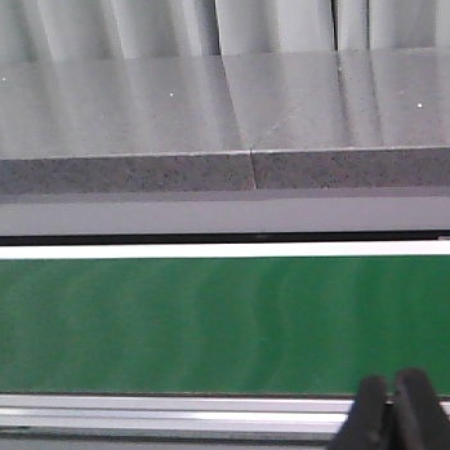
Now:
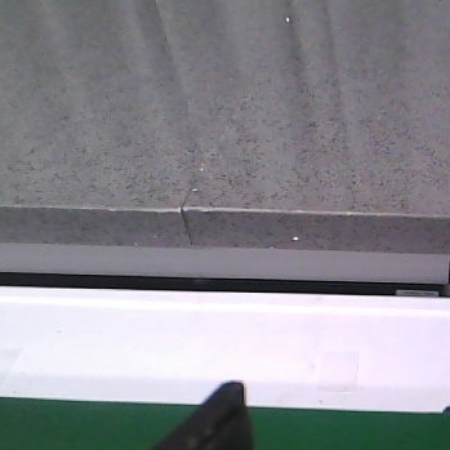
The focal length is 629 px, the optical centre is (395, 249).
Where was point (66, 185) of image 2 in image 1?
[153, 145]
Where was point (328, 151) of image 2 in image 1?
[375, 122]
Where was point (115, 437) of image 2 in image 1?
[192, 275]
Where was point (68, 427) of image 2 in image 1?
[152, 271]
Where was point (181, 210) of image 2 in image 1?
[250, 152]
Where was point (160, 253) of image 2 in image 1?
[228, 205]
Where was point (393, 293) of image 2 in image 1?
[436, 238]
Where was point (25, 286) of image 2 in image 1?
[107, 246]
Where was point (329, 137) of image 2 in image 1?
[376, 116]
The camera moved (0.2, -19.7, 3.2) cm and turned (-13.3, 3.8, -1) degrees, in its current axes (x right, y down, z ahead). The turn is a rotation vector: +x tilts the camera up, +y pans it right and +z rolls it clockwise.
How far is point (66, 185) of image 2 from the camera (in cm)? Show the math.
Same point in image 1: (153, 145)
Lens distortion: small
Without the rotation = (153, 145) rotated by (13.3, -3.8, 1) degrees = (88, -25)
Disparity in y = -25 − 185 = -210 px
Pixels from centre = -25 − 249 = -274 px
Depth = (focal length × move down − pixels from centre × move ahead) / disparity = (629 × (-19.7) − (-274) × 3.2) / (-210) = (-12391.3 − (-876.8)) / (-210) = -11514.5 / (-210) = 54.8 cm
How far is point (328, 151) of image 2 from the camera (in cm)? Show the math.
Same point in image 1: (375, 122)
Lens distortion: small
Without the rotation = (375, 122) rotated by (13.3, -3.8, 1) degrees = (333, -42)
Disparity in y = -42 − 151 = -193 px
Pixels from centre = -42 − 249 = -291 px
Depth = (focal length × move down − pixels from centre × move ahead) / disparity = (629 × (-19.7) − (-291) × 3.2) / (-193) = (-12391.3 − (-931.2)) / (-193) = -11460.1 / (-193) = 59.4 cm
